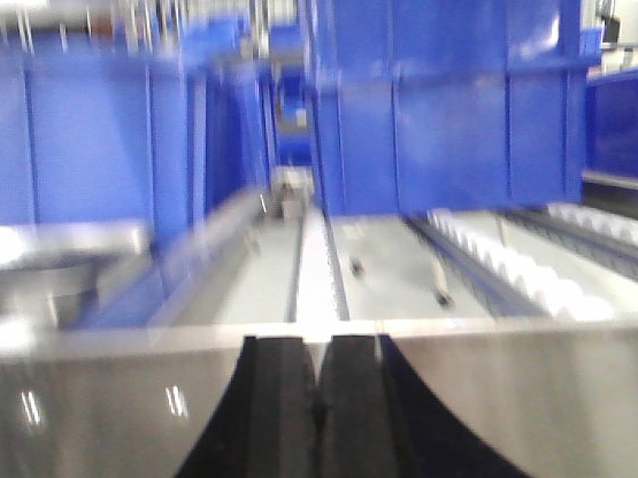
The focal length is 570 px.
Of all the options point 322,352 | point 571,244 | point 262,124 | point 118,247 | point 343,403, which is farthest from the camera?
point 262,124

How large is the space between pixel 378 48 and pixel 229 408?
0.634 meters

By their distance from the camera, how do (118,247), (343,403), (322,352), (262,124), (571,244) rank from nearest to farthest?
(343,403)
(322,352)
(118,247)
(571,244)
(262,124)

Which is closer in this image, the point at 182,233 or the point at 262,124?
the point at 182,233

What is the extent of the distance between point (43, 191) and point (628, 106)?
83.6 centimetres

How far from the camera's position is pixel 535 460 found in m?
0.225

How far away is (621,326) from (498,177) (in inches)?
19.60

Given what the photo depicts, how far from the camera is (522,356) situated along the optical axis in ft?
0.745

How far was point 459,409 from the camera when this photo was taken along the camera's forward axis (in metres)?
0.227

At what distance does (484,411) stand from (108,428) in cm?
14.5

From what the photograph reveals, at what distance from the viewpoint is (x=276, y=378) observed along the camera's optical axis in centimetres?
10.0

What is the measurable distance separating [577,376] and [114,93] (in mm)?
430

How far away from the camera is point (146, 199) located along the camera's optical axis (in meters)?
0.521

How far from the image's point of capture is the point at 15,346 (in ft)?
0.744

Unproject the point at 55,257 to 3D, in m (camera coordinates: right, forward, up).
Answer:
(-0.209, 0.452, -0.015)

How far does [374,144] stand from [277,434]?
61.8cm

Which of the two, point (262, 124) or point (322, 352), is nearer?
point (322, 352)

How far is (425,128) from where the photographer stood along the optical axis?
679 millimetres

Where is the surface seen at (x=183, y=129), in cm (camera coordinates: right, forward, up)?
(-12.6, 52.4, 10.2)

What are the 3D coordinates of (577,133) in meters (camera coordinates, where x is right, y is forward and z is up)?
(0.311, 0.694, 0.127)

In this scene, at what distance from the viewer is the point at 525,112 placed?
683mm

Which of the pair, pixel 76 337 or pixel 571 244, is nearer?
pixel 76 337

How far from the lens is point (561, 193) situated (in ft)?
2.352
